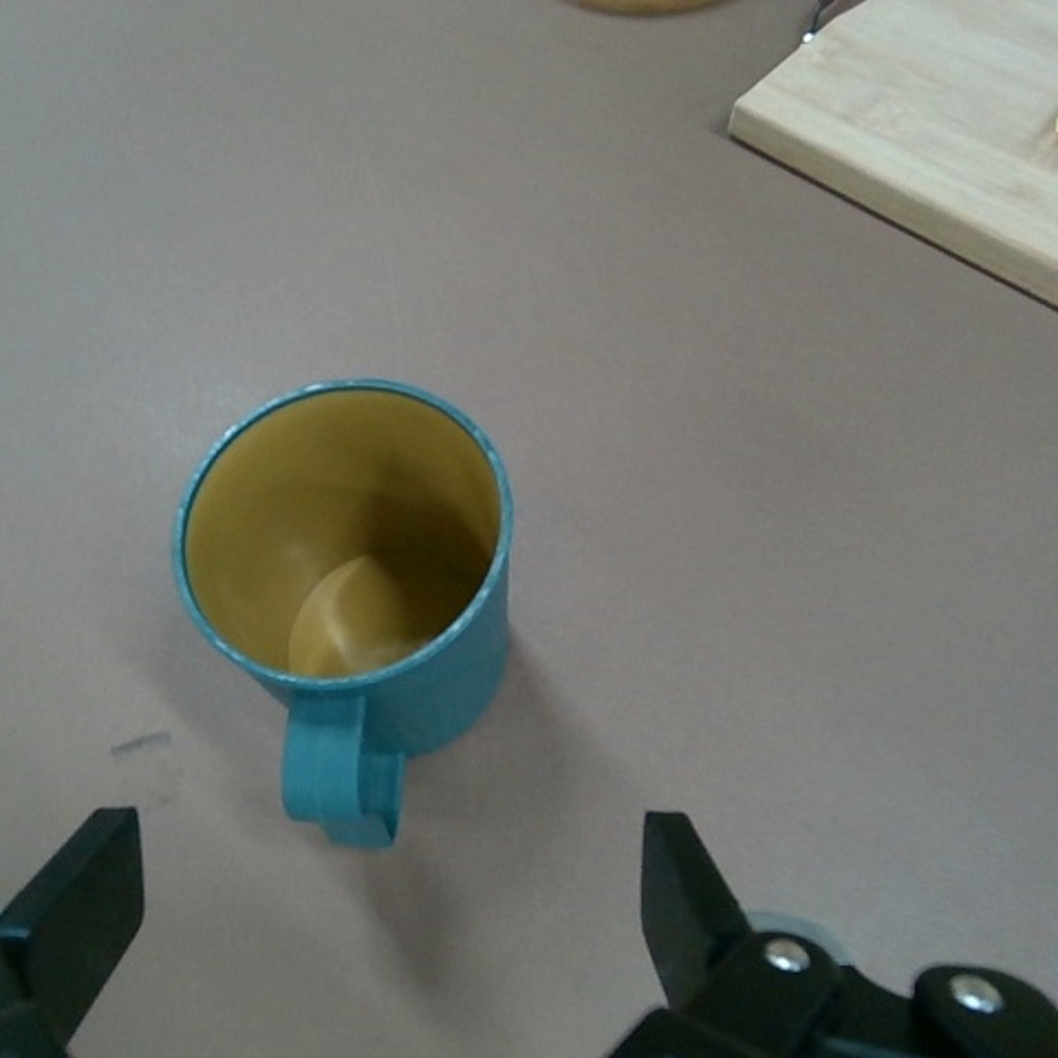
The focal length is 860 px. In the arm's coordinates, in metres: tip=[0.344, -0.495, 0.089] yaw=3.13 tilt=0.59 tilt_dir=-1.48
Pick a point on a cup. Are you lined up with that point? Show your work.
Cup: at (342, 527)
Going straight down, the gripper lands at: (438, 909)
Gap right in the image ≈ -0.026 m
Gap up in the image ≈ 0.113 m
Image right, in the arm's axes = (cos(yaw), sin(yaw)) = (cos(3.13), sin(3.13)) = (-1.000, 0.012)
Image up, in the arm's axes = (-sin(yaw), cos(yaw)) = (-0.012, -1.000)
Move = gap right × image right + gap up × image up = -0.026 × (-1.000, 0.012) + 0.113 × (-0.012, -1.000) = (0.025, -0.113) m
New position = tip + move = (0.344, -0.495) + (0.025, -0.113) = (0.369, -0.608) m
Distance to move = √(0.025² + (-0.113)²) = 0.116 m
Lined up (within 0.02 m)? 0.116 ≥ 0.02, so no
